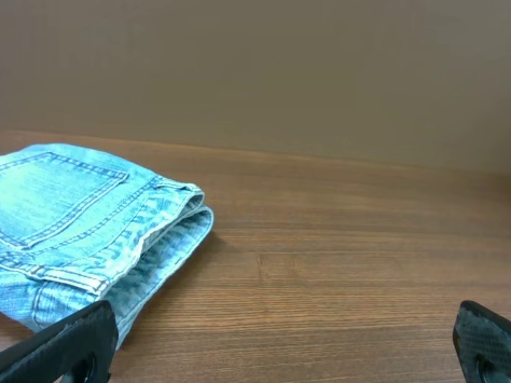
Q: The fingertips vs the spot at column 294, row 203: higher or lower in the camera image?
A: lower
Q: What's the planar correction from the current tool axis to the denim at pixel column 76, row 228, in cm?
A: left: 19.3 centimeters; down: 9.4 centimeters
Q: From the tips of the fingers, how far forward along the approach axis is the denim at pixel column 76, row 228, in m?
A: 0.199 meters
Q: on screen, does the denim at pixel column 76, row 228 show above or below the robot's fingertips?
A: above
